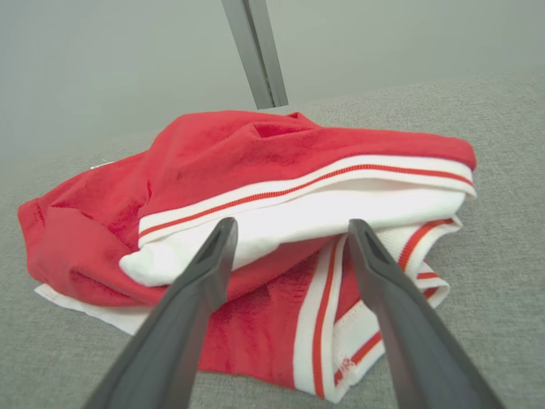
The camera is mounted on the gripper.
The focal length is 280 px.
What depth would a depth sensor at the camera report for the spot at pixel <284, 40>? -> Approximately 21.6 in.
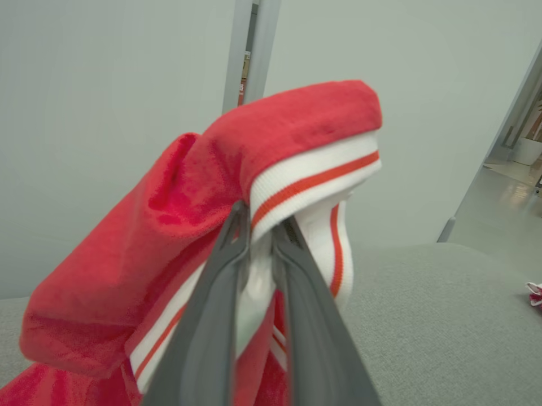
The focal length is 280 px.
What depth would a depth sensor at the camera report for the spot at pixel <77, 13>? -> Approximately 13.9 in.
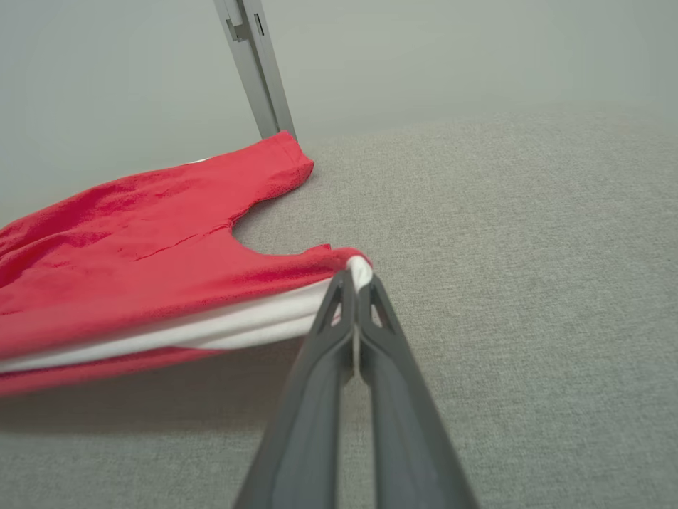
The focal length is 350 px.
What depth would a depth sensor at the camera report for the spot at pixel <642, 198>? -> Approximately 10.0 in.
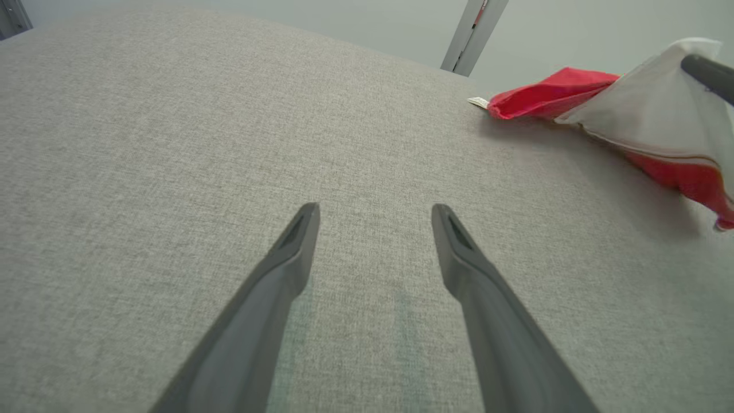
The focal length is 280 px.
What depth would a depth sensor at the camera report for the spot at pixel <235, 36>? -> Approximately 10.9 in.
